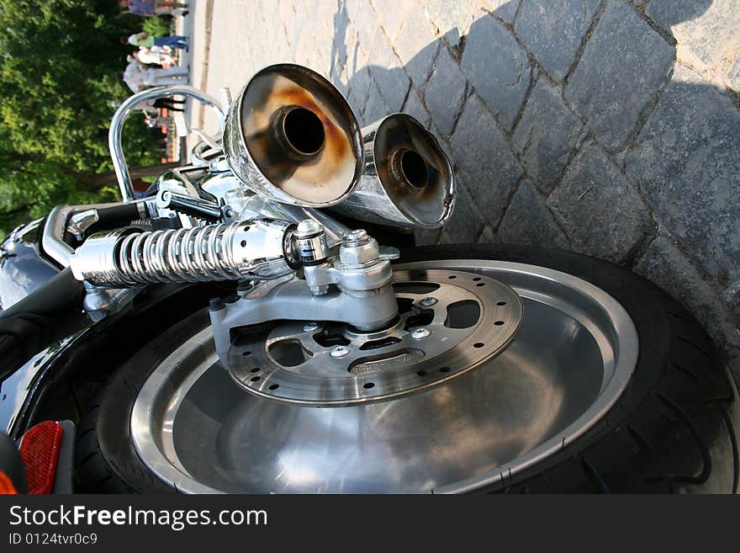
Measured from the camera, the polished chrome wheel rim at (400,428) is seventy-six centimetres away.
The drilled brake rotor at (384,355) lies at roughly seventy-six centimetres from the camera.
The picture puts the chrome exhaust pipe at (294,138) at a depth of eighty-one centimetres.
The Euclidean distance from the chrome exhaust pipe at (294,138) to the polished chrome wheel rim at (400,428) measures twenty-eight centimetres.
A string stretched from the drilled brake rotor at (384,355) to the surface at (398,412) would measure five centimetres.
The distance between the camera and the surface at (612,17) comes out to ninety-one centimetres.
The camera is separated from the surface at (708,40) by eighty-two centimetres.
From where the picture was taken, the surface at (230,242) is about seventy-nine centimetres away.
